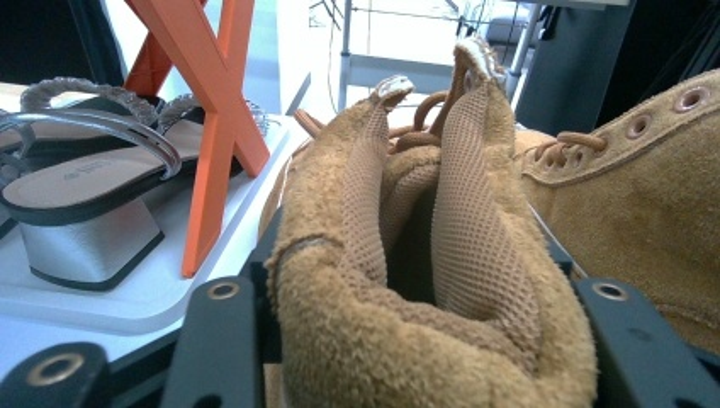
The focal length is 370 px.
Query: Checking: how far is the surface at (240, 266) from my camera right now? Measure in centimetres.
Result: 23 cm.
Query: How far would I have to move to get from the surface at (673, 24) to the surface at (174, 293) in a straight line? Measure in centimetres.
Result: Close to 143 cm.
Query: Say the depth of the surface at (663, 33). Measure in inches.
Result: The camera is 42 in from the surface at (663, 33).
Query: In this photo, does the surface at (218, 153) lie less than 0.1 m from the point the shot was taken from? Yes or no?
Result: No.
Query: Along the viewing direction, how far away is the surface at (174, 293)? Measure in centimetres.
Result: Estimated at 20 cm.
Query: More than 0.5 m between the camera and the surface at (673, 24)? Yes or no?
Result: Yes.
